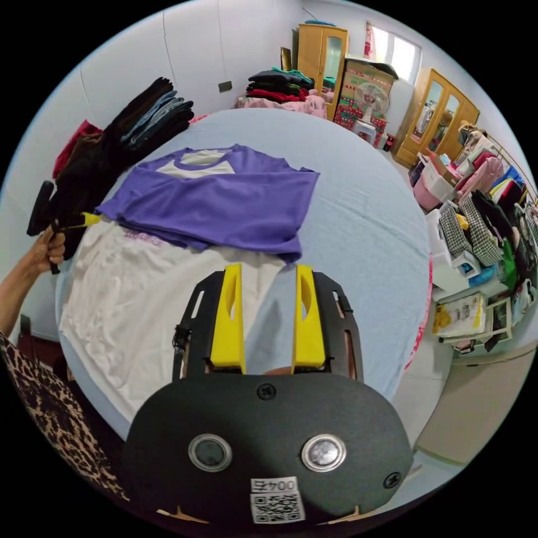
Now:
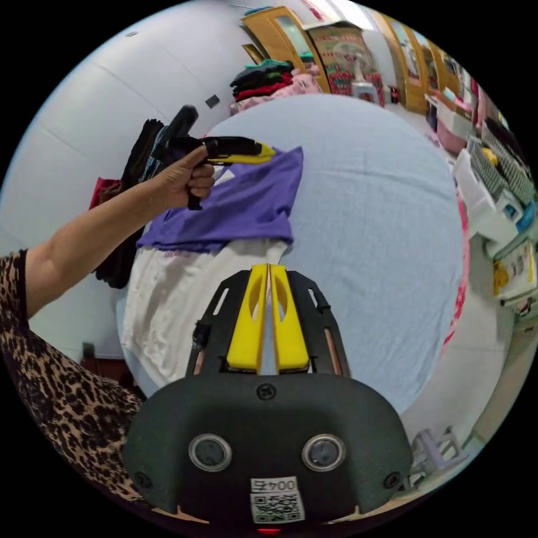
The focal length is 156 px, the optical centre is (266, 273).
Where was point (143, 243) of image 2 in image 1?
[102, 211]
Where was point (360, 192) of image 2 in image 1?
[356, 232]
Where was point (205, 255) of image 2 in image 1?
[181, 250]
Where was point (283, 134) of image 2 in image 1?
[293, 149]
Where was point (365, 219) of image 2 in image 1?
[357, 258]
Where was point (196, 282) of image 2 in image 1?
[165, 280]
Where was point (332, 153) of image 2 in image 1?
[337, 187]
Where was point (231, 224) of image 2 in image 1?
[223, 223]
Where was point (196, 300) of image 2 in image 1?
[162, 301]
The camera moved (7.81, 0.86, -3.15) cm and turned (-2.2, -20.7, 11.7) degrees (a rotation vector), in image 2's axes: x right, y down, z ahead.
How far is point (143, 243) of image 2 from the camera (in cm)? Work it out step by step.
Match in image 1: (102, 211)
Lens distortion: too large to triangulate
Depth by eye ≈ 51.0 cm
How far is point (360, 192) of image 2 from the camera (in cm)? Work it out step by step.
Match in image 1: (356, 232)
Lens distortion: too large to triangulate
Depth by eye ≈ 22.5 cm
